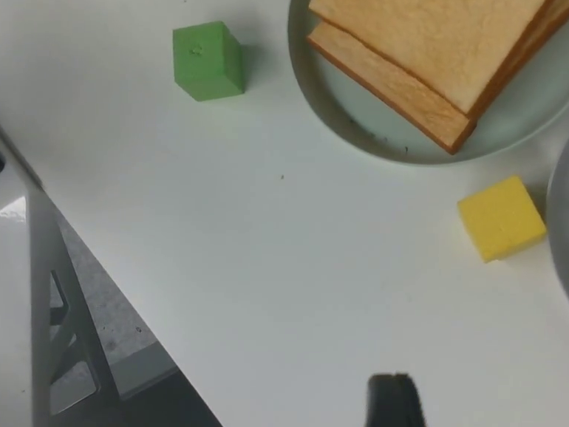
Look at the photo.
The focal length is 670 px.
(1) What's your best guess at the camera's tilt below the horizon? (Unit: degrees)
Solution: 69 deg
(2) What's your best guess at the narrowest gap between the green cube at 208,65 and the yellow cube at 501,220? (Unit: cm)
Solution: 16 cm
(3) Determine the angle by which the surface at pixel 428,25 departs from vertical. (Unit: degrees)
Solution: 88 deg
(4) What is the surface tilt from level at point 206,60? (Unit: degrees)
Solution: 1 deg
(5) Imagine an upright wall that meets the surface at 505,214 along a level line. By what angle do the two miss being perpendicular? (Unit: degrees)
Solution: 0 deg
